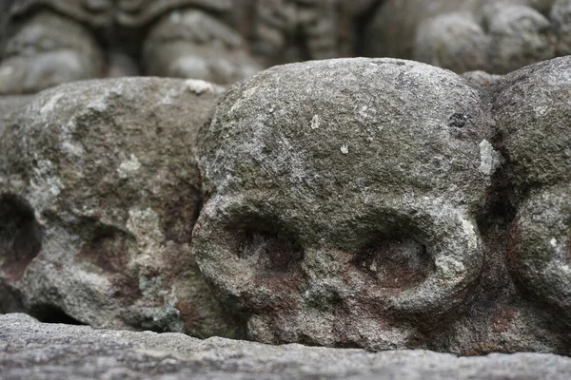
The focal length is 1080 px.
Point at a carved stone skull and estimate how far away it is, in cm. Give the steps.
Pixel: (344, 201)
Edges: (225, 301), (476, 90)
Size in pixels = √((476 − 225)² + (301 − 90)²) = 328 px
Physical size ≈ 22.0 cm
Distance from the camera = focal length × physical size / size in pixels = 1080 × 22.0 / 328 = 72.4 cm
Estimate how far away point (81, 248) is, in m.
0.82
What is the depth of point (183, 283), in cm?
80.5
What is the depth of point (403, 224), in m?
0.71
